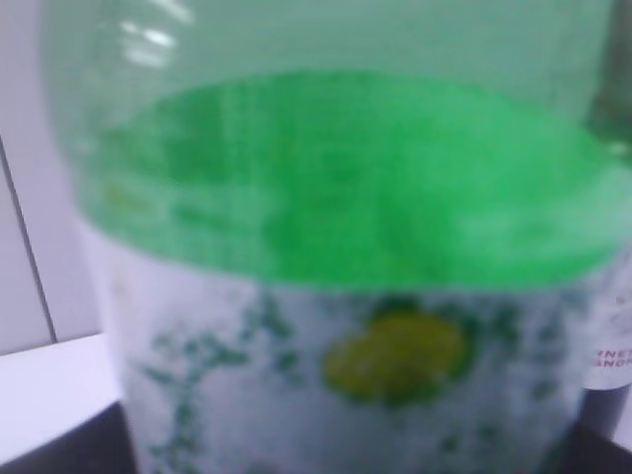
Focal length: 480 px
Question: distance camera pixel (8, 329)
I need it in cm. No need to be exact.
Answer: about 32 cm

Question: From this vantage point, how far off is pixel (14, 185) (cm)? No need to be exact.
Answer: about 29 cm

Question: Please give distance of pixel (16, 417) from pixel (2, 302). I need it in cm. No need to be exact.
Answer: about 8 cm

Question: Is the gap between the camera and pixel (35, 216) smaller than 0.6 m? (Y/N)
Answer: Y

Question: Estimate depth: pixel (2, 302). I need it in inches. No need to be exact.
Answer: about 12 in

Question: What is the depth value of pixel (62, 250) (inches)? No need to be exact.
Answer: about 13 in

